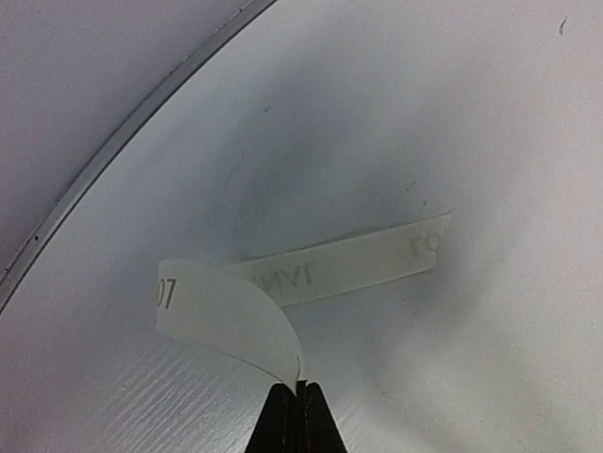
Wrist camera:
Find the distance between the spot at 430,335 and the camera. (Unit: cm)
Its depth is about 17 cm.

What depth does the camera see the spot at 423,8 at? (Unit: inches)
Estimated at 8 in.

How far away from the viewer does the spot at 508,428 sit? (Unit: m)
Roughly 0.16 m.

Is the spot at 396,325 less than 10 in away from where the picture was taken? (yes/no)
Yes.

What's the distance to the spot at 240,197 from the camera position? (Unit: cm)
It's 18 cm away.

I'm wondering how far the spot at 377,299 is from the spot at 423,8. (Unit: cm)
Roughly 18 cm.

